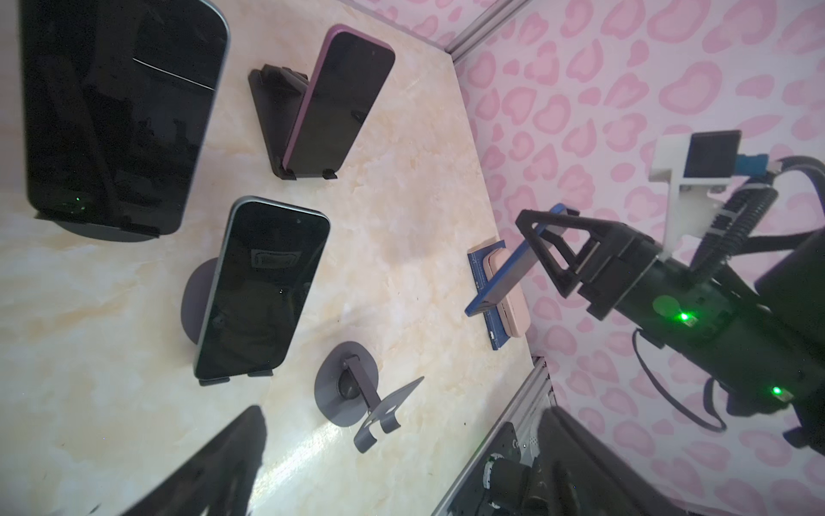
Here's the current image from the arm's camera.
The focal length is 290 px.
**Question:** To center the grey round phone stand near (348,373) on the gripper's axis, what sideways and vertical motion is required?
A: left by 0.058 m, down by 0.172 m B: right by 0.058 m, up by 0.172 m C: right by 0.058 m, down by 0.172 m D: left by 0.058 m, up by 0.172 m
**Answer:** A

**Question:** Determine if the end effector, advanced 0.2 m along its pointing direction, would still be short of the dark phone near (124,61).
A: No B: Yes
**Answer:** A

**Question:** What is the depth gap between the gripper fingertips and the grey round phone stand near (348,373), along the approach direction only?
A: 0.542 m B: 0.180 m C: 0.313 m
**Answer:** B

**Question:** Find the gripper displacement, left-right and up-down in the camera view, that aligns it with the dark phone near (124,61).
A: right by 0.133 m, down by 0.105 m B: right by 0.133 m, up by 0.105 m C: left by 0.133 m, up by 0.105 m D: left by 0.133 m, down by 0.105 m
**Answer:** C

